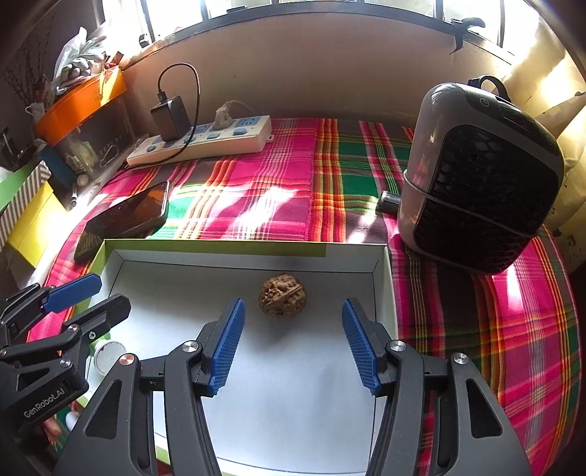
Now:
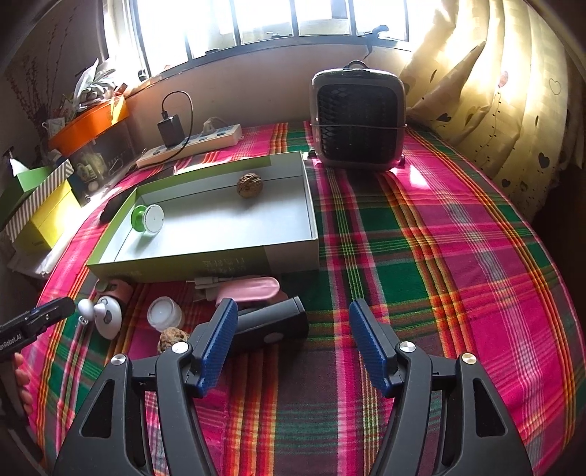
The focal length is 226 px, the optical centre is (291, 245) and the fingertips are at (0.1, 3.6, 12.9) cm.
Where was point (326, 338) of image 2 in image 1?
out of view
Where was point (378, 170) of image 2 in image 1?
[477, 273]
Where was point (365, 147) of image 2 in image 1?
[479, 246]
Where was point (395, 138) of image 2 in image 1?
[522, 246]
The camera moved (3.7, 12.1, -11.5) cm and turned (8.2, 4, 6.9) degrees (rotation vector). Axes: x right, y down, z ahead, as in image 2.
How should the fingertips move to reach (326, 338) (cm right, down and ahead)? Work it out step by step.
Same point in image 1: out of view, so can't triangulate
Depth ≈ 13.7 cm
Right of the camera ≈ 2.3 cm
Down from the camera ≈ 6.0 cm
From the fingertips = (right, down, depth) − fingertips = (2.3, 6.0, 13.7) − (0.1, 3.6, 12.9) = (2.2, 2.4, 0.8) cm
Would closing now pinch that exact spot? no
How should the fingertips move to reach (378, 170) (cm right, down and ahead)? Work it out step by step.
Same point in image 1: (477, 273)
Lens distortion: too large to triangulate
Depth ≈ 26.1 cm
Right of the camera ≈ 11.1 cm
Down from the camera ≈ -9.6 cm
From the fingertips = (right, down, depth) − fingertips = (11.1, -9.6, 26.1) − (0.1, 3.6, 12.9) = (11.0, -13.2, 13.2) cm
Would closing now pinch that exact spot? no
